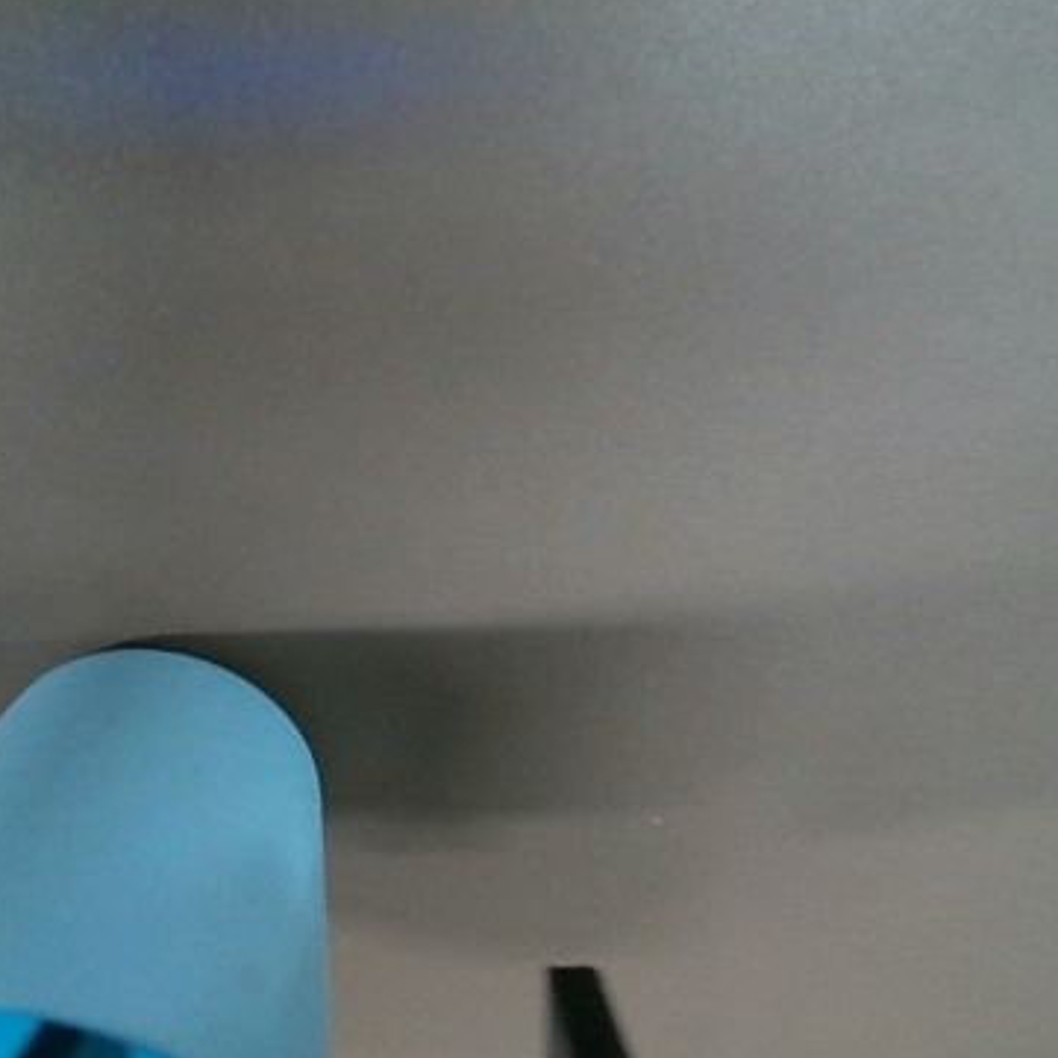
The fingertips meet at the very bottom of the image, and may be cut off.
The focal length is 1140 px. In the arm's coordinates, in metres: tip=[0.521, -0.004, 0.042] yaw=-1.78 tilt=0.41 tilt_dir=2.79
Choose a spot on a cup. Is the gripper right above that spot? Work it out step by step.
Cup: pixel (130, 891)
Going straight down, the gripper lands at: (340, 993)
Gap right in the image ≈ -0.023 m
Gap up in the image ≈ 0.034 m
Image right, in the arm's axes = (cos(yaw), sin(yaw)) = (cos(-1.78), sin(-1.78)) = (-0.208, -0.978)
Image up, in the arm's axes = (-sin(yaw), cos(yaw)) = (0.978, -0.208)
Move = gap right · image right + gap up · image up = -0.023 · (-0.208, -0.978) + 0.034 · (0.978, -0.208) = (0.038, 0.015) m
Target = tip + move = (0.521, -0.004) + (0.038, 0.015) = (0.559, 0.011) m
Distance to move = √(0.038² + 0.015²) = 0.041 m
Lined up (within 0.02 m)? 0.041 ≥ 0.02, so no
